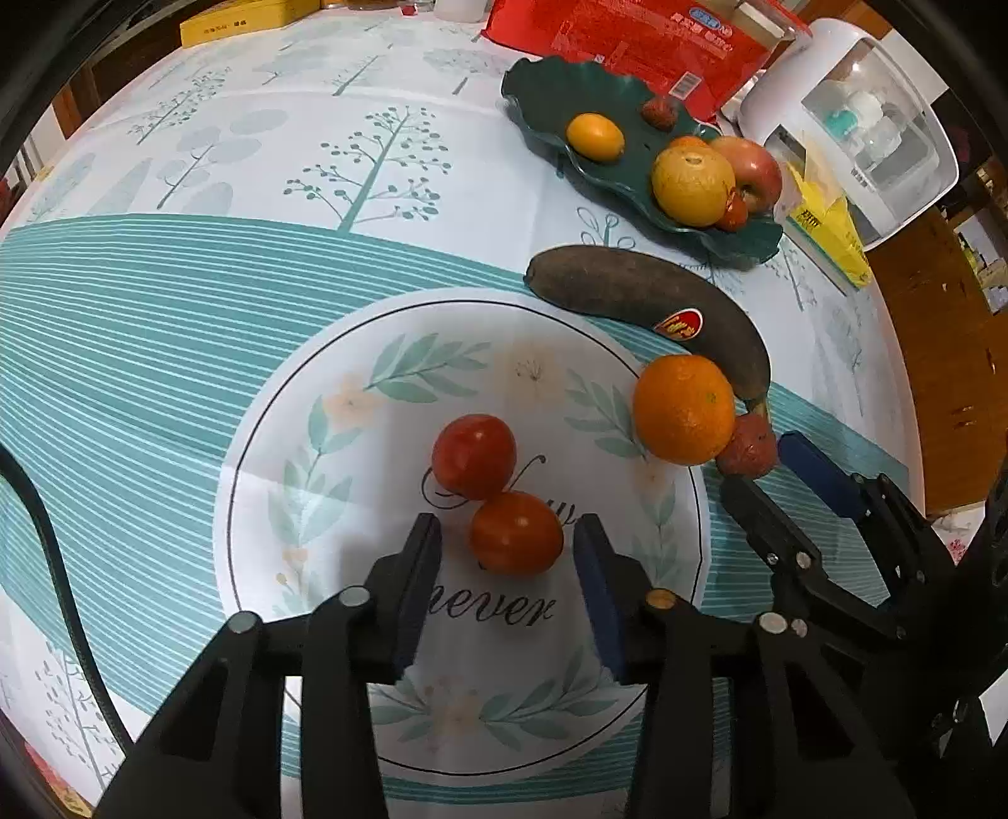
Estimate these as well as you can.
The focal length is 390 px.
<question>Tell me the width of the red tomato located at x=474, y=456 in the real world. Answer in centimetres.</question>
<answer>around 2.6 centimetres</answer>
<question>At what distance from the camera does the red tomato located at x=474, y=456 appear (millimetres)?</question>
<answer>around 118 millimetres</answer>
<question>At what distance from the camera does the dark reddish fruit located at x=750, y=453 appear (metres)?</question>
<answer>around 0.147 metres</answer>
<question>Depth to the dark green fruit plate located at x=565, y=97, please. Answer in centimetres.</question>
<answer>around 22.0 centimetres</answer>
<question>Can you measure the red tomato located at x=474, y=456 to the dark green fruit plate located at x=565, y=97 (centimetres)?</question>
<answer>around 29.3 centimetres</answer>
